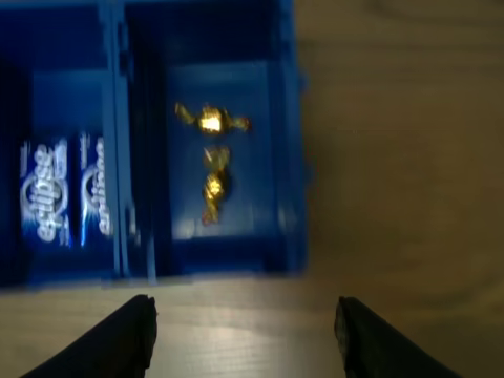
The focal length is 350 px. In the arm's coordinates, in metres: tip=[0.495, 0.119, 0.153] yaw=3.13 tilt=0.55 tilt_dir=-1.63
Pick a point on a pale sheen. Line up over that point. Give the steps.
Pale sheen: pixel (243, 336)
Going straight down, the gripper lands at: (246, 244)
Gap right in the picture ≈ -0.001 m
Gap up in the picture ≈ -0.069 m
Picture right, in the arm's axes = (cos(yaw), sin(yaw)) = (cos(3.13), sin(3.13)) = (-1.000, 0.012)
Picture up, in the arm's axes = (-sin(yaw), cos(yaw)) = (-0.012, -1.000)
Move = gap right × picture right + gap up × picture up = -0.001 × (-1.000, 0.012) + (-0.069) × (-0.012, -1.000) = (0.002, 0.069) m
New position = tip + move = (0.495, 0.119) + (0.002, 0.069) = (0.497, 0.188) m
Distance to move = √(0.002² + 0.069²) = 0.069 m
Lined up before the move (within 0.02 m)? 0.069 ≥ 0.02, so no
